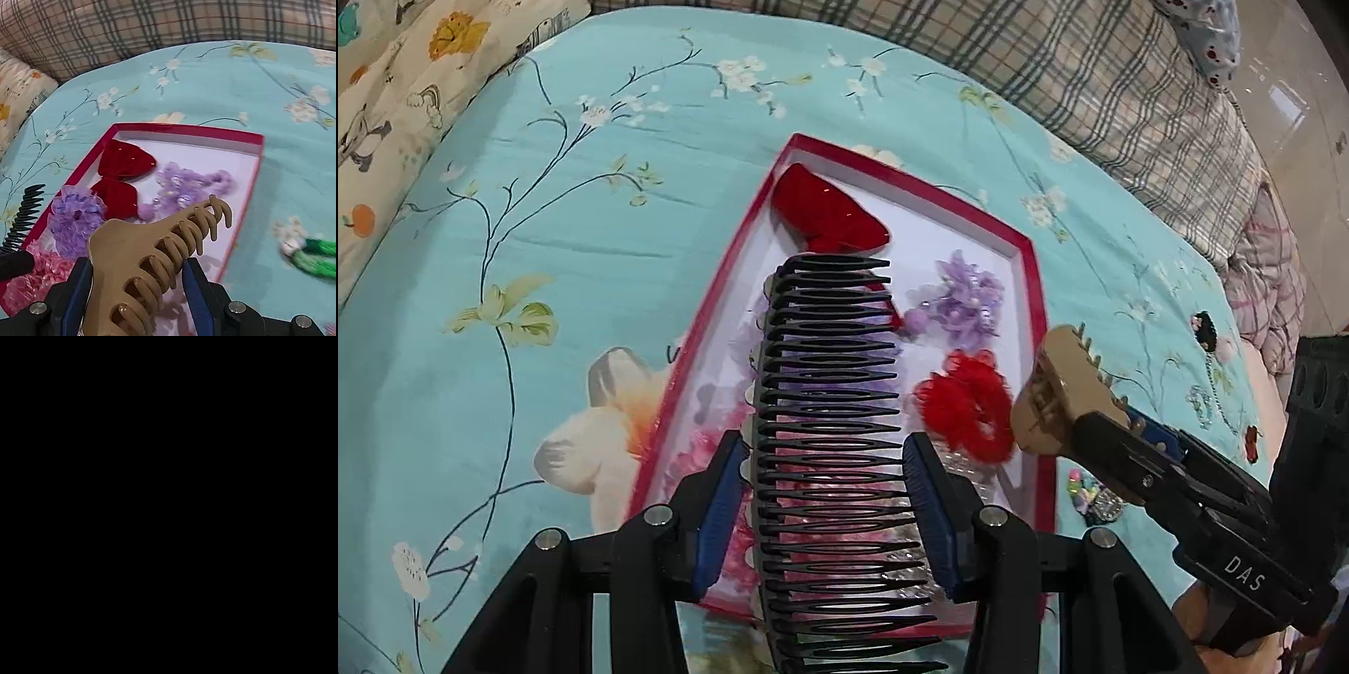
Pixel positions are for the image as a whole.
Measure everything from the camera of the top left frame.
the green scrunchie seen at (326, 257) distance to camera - 6.6 inches
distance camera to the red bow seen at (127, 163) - 11.5 inches
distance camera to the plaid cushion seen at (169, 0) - 14.1 inches
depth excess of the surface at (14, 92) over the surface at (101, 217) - 10.0 inches
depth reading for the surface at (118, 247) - 4.5 inches
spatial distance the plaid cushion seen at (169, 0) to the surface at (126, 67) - 6.5 inches
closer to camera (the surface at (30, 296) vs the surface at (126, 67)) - The surface at (30, 296)
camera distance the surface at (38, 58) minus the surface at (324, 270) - 14.6 inches
